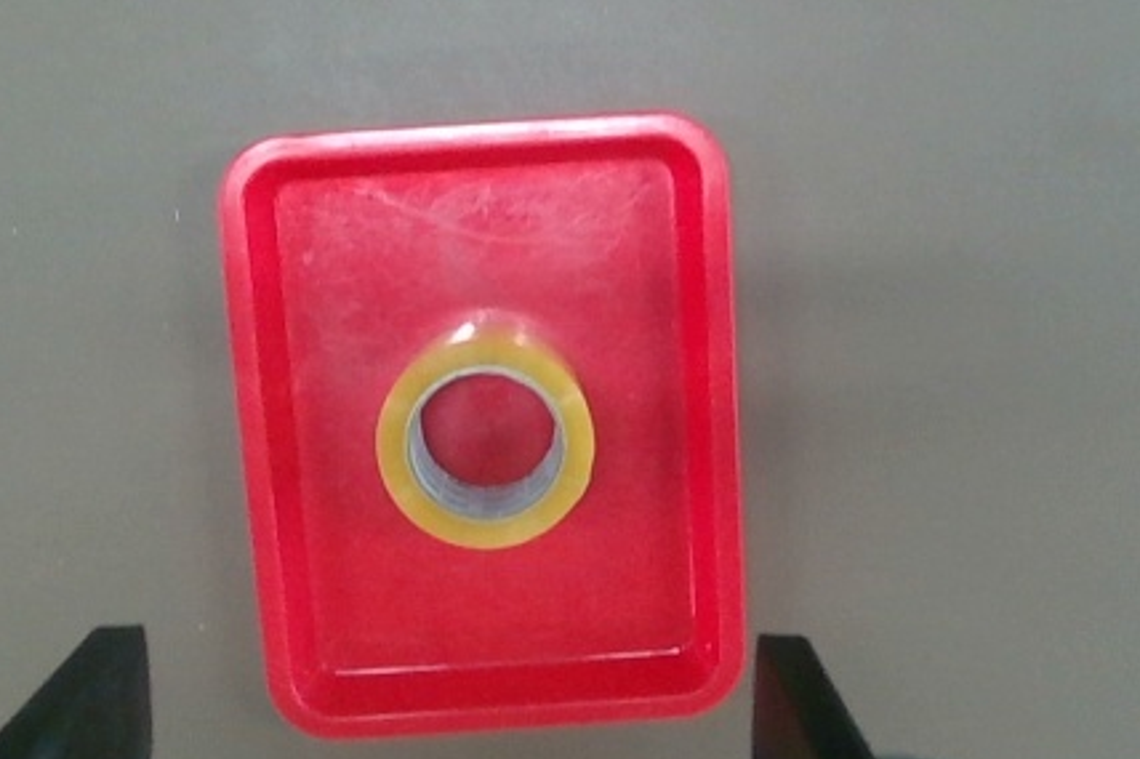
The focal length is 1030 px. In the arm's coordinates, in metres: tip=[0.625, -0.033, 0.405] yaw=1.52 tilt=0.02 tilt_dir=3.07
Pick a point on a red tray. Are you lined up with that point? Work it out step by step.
Red tray: pixel (278, 414)
Where the gripper would land: (501, 329)
Error right in the image ~ -0.122 m
Error up in the image ~ -0.046 m
Image right, in the arm's axes = (cos(yaw), sin(yaw)) = (cos(1.52), sin(1.52)) = (0.051, 0.999)
Image up, in the arm's axes = (-sin(yaw), cos(yaw)) = (-0.999, 0.051)
Move = error right * image right + error up * image up = -0.122 * (0.051, 0.999) + (-0.046) * (-0.999, 0.051) = (0.040, -0.124) m
Goal = tip + move = (0.625, -0.033) + (0.040, -0.124) = (0.665, -0.157) m
Length of the move = sqrt(0.040**2 + (-0.124)**2) = 0.130 m
Lined up (within 0.02 m)? 0.130 >= 0.02, so no
